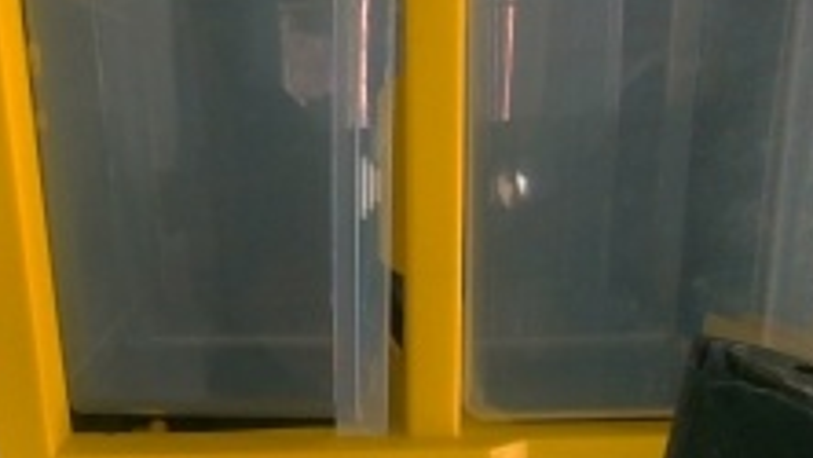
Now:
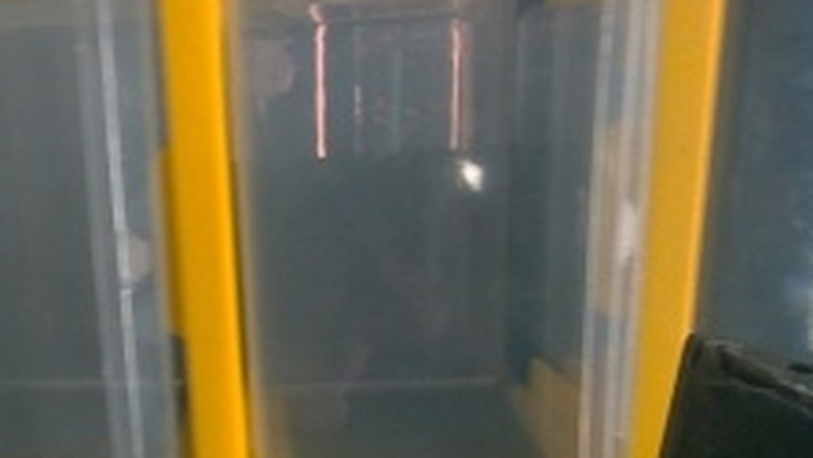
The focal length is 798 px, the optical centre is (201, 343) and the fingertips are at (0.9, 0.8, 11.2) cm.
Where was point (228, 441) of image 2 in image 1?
[446, 378]
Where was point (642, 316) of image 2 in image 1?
out of view
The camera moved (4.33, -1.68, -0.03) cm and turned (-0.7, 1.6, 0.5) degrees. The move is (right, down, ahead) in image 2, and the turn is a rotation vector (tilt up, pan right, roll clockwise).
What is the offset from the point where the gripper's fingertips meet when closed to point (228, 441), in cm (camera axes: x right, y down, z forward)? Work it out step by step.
Match in image 1: (446, 378)
Lens distortion: small
Without the rotation = (446, 378) rotated by (0.7, -1.6, -0.5) degrees = (422, 366)
Disparity in x = 422 - 228 = 194 px
Pixels from centre = 422 - 201 = 221 px
Depth = (focal length × move right - pixels from centre × move ahead) / disparity = (798 × 4.33 - 221 × (-0.03)) / 194 = (3455.34 - (-6.63)) / 194 = 3461.97 / 194 = 17.8 cm
Right of the camera = (x - centre x) × depth / focal length = (228 - 201) × 17.8 / 798 = 0.6 cm
Down from the camera = (y - centre y) × depth / focal length = (441 - 343) × 17.8 / 798 = 2.2 cm
Offset = (right, down, depth) - fingertips = (0.6, 2.2, 17.8) - (0.9, 0.8, 11.2) = (-0.3, 1.4, 6.6) cm
Between the fingers? no
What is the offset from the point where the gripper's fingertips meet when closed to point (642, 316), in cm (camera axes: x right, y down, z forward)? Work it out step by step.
Match in image 1: out of view, so can't triangulate
Estimated depth ≈ 16.4 cm
Right of the camera = (x - centre x) × depth / focal length = (642 - 201) × 16.4 / 798 = 9.1 cm
Down from the camera = (y - centre y) × depth / focal length = (316 - 343) × 16.4 / 798 = -0.6 cm
Offset = (right, down, depth) - fingertips = (9.1, -0.6, 16.4) - (0.9, 0.8, 11.2) = (8.2, -1.4, 5.2) cm
Between the fingers? no
